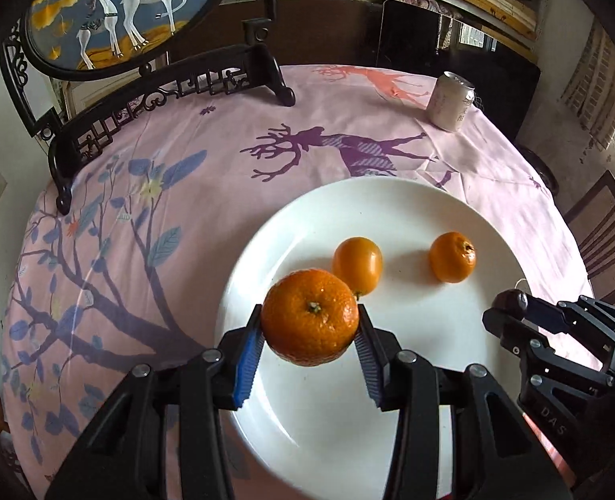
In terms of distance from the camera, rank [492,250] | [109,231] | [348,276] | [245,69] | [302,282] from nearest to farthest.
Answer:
[302,282]
[348,276]
[492,250]
[109,231]
[245,69]

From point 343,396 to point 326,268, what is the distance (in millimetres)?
94

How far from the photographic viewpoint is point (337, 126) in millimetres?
289

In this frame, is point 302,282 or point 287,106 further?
point 287,106

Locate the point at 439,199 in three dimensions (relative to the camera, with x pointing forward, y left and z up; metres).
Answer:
(0.196, -0.119, 0.046)

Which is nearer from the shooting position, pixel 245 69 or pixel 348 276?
pixel 348 276

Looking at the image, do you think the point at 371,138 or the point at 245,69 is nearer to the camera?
the point at 371,138

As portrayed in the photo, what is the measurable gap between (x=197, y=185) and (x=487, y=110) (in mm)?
1399

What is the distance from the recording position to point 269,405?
5.05 inches

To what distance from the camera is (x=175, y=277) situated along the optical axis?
0.18m

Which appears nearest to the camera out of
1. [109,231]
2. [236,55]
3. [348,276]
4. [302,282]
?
[302,282]

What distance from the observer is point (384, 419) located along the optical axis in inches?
5.24

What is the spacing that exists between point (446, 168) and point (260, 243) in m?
0.24

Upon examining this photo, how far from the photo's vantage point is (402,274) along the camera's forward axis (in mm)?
185

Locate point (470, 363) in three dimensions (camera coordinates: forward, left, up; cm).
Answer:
(15.0, -13.1, -9.1)

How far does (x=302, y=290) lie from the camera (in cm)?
10.1

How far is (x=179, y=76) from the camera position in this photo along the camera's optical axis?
0.25 metres

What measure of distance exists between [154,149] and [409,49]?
2540 millimetres

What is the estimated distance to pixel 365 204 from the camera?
0.652 ft

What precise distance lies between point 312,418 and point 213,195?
0.676 ft

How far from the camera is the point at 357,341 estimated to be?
10.5 cm

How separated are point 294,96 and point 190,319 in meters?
0.35

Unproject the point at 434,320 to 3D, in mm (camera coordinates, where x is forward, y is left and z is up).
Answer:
(168, -99, -55)
